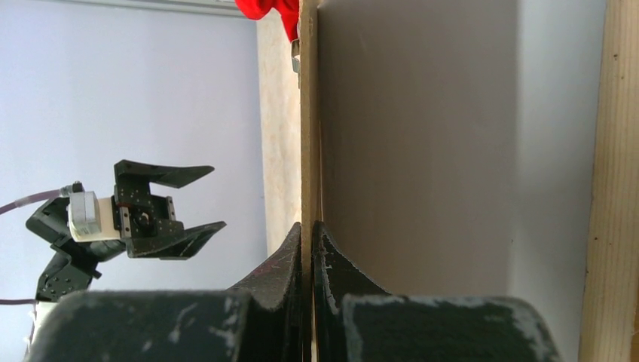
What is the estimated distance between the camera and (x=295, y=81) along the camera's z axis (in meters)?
0.524

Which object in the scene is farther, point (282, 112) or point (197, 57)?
point (197, 57)

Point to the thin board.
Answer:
(308, 113)

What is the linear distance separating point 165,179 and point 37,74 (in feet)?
1.895

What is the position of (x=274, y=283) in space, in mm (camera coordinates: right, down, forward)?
(-11, 25, 80)

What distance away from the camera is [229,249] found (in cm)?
94.0

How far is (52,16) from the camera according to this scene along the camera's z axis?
0.754 metres

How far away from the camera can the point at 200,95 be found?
2.858 ft

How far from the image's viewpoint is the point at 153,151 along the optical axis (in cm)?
85.0

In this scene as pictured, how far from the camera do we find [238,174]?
0.924 meters

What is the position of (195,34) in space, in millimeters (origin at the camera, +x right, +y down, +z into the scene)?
(-328, -392, 853)

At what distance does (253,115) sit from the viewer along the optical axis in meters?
0.919

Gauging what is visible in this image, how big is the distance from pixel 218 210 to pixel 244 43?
1.538 feet

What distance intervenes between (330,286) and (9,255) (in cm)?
101.4

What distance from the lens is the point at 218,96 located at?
0.886 metres

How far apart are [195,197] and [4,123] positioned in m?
0.452

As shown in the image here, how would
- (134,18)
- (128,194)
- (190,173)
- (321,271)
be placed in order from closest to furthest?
1. (321,271)
2. (128,194)
3. (190,173)
4. (134,18)

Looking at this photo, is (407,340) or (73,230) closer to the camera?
(407,340)
